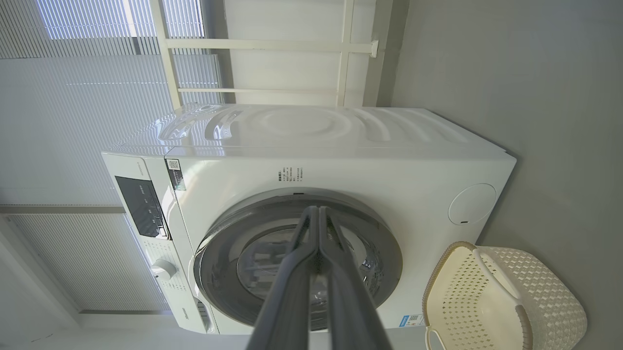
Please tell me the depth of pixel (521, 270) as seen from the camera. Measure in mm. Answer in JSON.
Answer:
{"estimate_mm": 371}
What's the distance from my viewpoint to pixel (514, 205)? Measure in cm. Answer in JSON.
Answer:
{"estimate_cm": 46.2}
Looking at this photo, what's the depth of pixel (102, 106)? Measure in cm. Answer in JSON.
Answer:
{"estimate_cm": 116.7}
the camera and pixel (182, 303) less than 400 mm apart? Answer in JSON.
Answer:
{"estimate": false}
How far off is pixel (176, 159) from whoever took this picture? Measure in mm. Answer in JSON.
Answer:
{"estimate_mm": 420}
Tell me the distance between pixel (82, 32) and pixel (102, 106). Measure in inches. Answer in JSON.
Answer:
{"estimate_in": 13.3}
